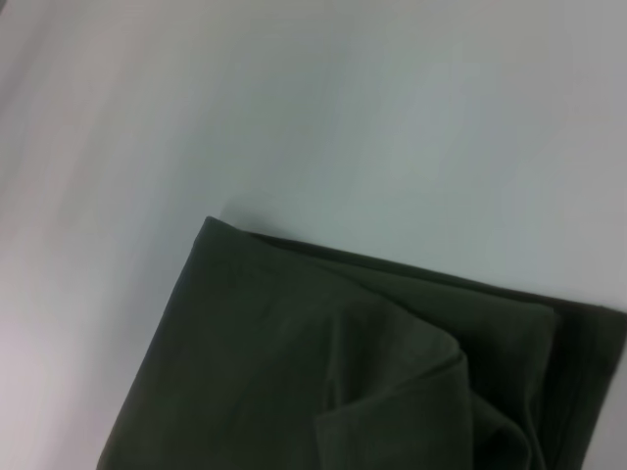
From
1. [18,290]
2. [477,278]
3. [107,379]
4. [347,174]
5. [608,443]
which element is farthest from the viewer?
[18,290]

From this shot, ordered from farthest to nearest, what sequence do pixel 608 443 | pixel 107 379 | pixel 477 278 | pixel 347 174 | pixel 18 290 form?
pixel 18 290
pixel 107 379
pixel 347 174
pixel 477 278
pixel 608 443

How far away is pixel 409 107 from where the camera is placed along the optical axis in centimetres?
33.4

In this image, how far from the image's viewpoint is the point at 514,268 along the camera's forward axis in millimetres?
271

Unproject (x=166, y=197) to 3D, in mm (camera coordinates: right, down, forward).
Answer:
(-111, -29, 432)

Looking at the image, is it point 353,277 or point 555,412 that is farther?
point 353,277

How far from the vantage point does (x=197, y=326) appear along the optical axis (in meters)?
0.35

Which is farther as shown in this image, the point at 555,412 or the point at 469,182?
the point at 469,182

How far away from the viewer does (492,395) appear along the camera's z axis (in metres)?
0.25

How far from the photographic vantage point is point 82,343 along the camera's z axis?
0.43 metres

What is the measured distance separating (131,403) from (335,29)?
0.868 feet

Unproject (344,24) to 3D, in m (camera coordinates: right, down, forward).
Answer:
(0.016, -0.137, 0.385)

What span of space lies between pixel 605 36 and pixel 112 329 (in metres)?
0.35

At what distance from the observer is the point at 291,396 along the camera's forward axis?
0.990 feet

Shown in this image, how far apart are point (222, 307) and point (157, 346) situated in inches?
1.98

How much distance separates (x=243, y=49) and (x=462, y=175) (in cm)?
21.4

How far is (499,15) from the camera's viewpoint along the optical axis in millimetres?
320

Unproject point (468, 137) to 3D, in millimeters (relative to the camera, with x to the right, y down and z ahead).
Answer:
(77, -51, 306)

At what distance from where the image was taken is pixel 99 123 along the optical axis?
1.699ft

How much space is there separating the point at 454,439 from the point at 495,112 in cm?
16.1

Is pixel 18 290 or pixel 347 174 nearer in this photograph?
pixel 347 174

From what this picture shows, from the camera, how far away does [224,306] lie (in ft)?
1.13

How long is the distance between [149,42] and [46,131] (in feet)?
0.47
